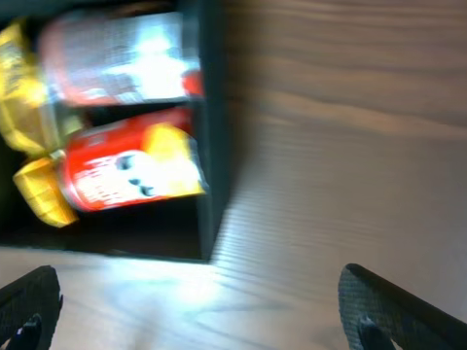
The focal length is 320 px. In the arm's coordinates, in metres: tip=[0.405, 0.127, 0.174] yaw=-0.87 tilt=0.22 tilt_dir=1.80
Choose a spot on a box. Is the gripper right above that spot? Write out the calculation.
Box: at (168, 228)
Where the gripper would land: (239, 145)
Gap right in the image ~ -0.055 m
Gap up in the image ~ -0.071 m
Image right, in the arm's axes = (cos(yaw), sin(yaw)) = (cos(-0.87), sin(-0.87)) = (0.645, -0.764)
Image up, in the arm's axes = (-sin(yaw), cos(yaw)) = (0.764, 0.645)
Move = gap right * image right + gap up * image up = -0.055 * (0.645, -0.764) + (-0.071) * (0.764, 0.645) = (-0.090, -0.004) m
Goal = tip + move = (0.405, 0.127) + (-0.090, -0.004) = (0.315, 0.123) m
Length of the move = sqrt((-0.090)**2 + (-0.004)**2) = 0.090 m
Lined up (within 0.02 m)? 0.090 >= 0.02, so no
